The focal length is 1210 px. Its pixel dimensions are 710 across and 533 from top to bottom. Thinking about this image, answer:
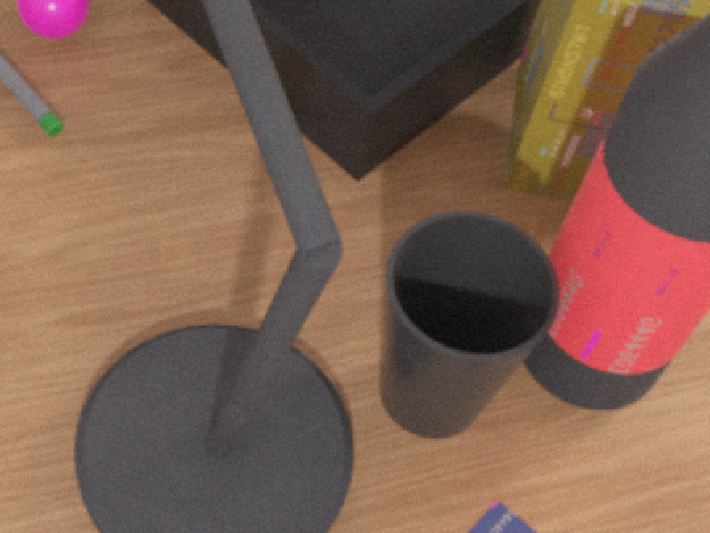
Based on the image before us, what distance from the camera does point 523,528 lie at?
566 millimetres

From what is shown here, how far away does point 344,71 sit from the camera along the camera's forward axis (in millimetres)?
702

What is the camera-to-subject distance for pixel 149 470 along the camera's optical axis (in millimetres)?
540

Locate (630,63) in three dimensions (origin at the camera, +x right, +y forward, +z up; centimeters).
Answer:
(13.0, 58.0, 9.6)

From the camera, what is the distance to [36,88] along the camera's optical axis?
672 millimetres

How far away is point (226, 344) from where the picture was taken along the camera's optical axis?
579 mm

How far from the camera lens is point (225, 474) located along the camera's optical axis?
54.3cm

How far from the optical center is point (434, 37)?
724 millimetres

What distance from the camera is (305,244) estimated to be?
1.030 feet
